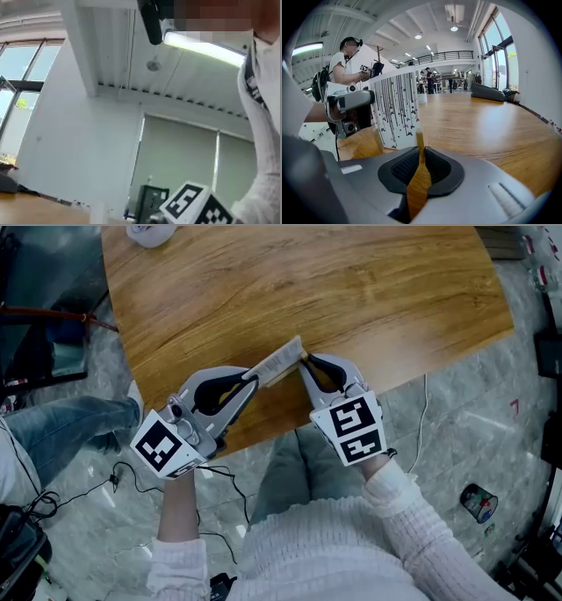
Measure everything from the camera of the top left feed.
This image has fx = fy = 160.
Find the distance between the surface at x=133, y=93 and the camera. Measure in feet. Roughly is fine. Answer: 11 ft.
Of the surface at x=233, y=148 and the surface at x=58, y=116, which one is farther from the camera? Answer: The surface at x=233, y=148.
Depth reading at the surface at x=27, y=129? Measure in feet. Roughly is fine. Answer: 9 ft.
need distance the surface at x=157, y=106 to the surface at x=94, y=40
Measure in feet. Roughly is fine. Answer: 6 ft.
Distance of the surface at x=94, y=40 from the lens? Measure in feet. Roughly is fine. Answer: 8 ft.
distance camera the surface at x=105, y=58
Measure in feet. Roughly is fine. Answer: 9 ft.
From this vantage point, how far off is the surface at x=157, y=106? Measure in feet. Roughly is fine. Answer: 11 ft.
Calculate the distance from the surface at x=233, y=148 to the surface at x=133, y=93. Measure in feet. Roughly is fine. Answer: 8 ft.
